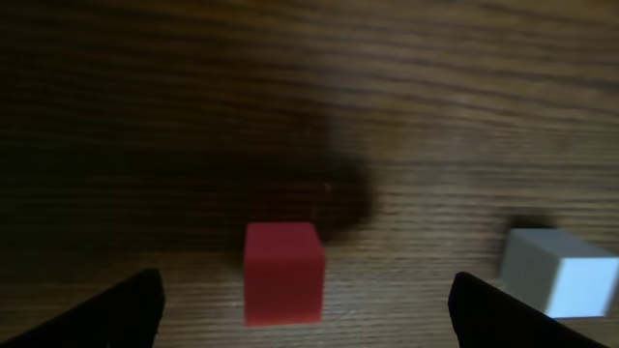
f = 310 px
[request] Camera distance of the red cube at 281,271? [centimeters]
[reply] Approximately 9.4 cm.
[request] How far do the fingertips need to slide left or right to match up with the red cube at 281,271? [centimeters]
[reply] Looks like 0.7 cm left.
